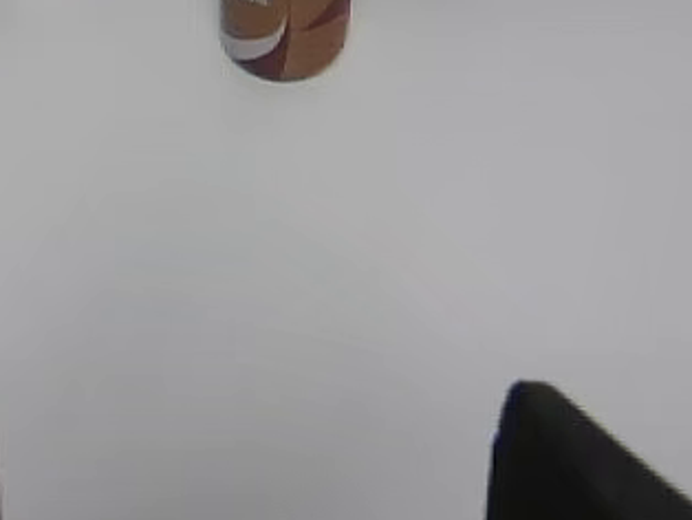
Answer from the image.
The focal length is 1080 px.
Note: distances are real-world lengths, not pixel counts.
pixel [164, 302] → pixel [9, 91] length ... 5in.
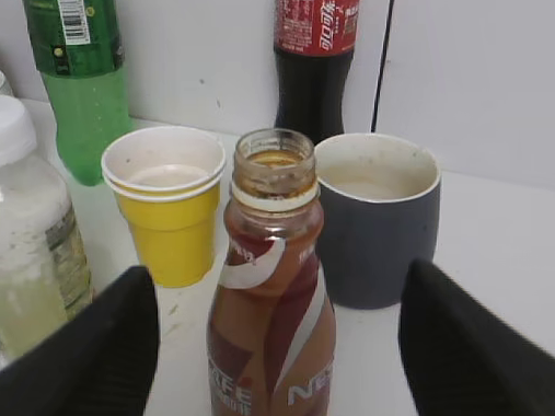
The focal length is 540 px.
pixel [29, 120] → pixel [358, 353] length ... 8in.
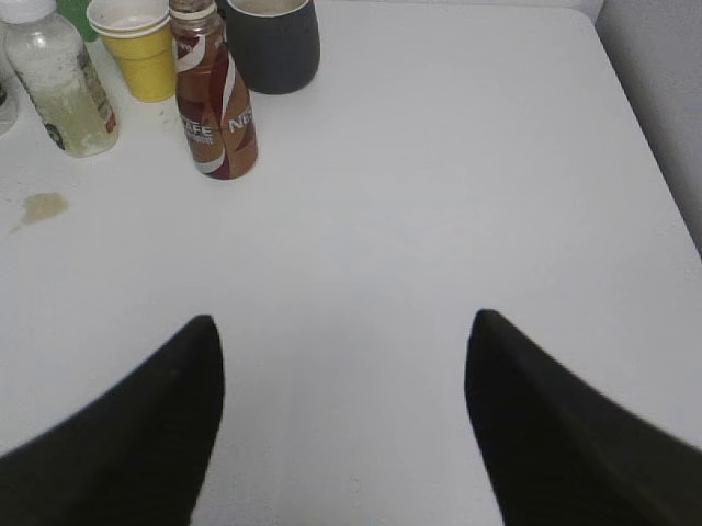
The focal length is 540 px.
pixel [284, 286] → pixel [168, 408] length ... 12in.
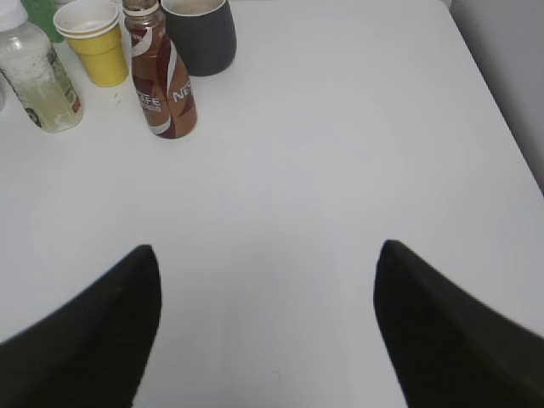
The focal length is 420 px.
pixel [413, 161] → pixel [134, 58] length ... 12in.
